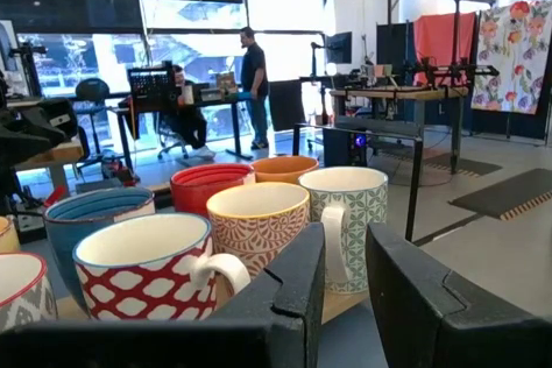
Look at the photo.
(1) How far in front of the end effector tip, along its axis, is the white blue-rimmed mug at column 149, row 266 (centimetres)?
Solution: approx. 9.6 centimetres
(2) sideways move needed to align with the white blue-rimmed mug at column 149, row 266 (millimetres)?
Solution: left by 111 millimetres
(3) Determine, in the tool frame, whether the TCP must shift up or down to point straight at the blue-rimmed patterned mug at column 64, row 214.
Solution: down
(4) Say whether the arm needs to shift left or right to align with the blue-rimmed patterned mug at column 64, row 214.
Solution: left
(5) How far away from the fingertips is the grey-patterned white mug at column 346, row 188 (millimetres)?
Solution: approx. 238 millimetres
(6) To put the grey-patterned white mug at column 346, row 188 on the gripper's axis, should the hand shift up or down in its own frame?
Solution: down
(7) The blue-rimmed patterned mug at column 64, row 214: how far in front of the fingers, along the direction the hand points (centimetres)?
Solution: approx. 19.5 centimetres
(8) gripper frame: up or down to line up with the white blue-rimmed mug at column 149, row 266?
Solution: down
